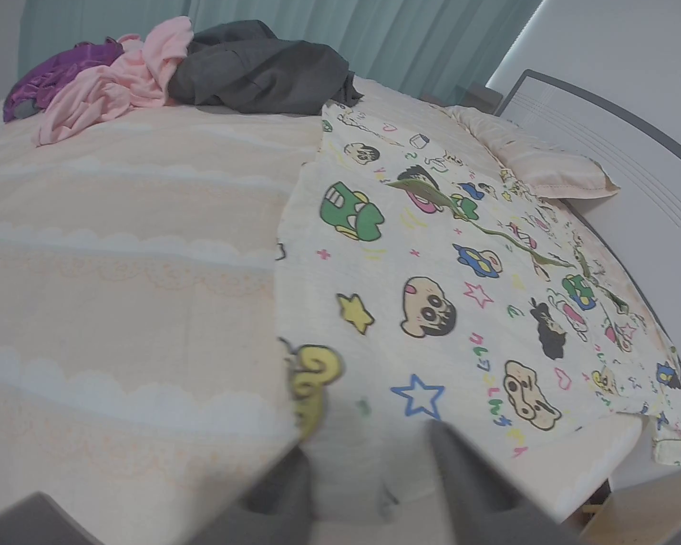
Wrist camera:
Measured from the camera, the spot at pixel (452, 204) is 22.8 cm away.
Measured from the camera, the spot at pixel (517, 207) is 36.4 cm away.
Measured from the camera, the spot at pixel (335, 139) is 25.7 cm away.
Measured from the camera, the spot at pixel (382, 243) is 16.1 cm away.
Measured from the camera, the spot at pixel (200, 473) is 6.2 cm away.
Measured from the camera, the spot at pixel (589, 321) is 18.8 cm away.
